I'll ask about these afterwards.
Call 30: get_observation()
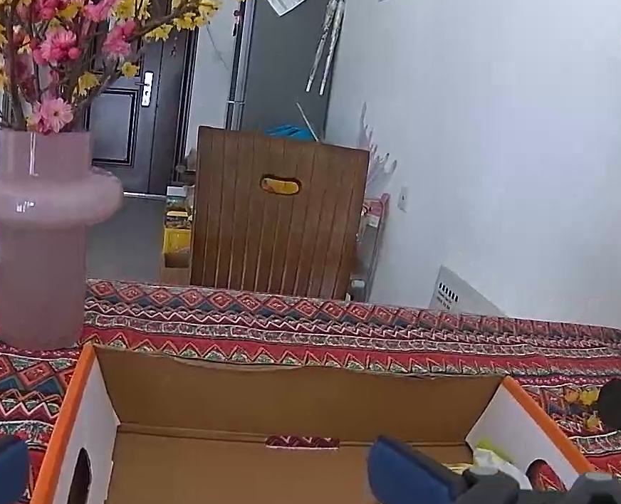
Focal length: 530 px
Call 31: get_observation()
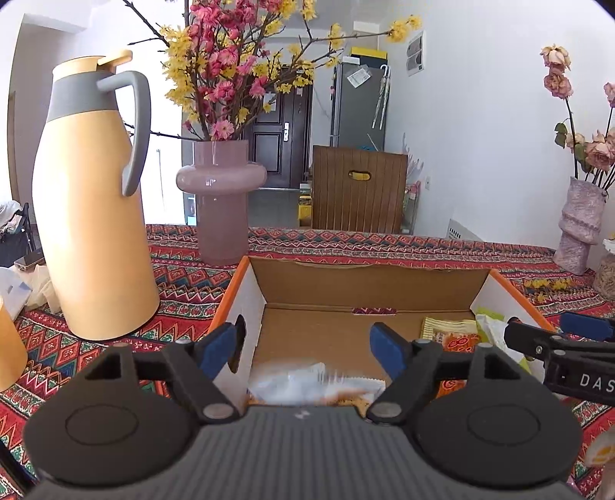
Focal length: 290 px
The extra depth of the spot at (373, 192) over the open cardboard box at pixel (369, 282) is 80 centimeters.
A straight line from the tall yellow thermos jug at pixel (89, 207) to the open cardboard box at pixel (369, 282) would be 32 centimeters long.
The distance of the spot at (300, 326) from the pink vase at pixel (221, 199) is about 23 centimeters.
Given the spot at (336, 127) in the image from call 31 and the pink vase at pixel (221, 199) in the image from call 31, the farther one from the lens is the spot at (336, 127) in the image from call 31.
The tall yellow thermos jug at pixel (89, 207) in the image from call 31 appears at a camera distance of 22 centimeters.
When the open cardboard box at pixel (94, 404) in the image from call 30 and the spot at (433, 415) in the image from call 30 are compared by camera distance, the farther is the spot at (433, 415) in the image from call 30.
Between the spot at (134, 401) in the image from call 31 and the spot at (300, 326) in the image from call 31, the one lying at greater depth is the spot at (300, 326) in the image from call 31.
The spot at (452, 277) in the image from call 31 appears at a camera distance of 34 centimeters.
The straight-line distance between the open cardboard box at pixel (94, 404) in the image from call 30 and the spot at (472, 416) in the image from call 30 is 30 centimeters.
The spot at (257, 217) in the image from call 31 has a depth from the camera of 326 centimeters.
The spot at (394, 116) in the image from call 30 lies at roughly 218 centimeters from the camera.
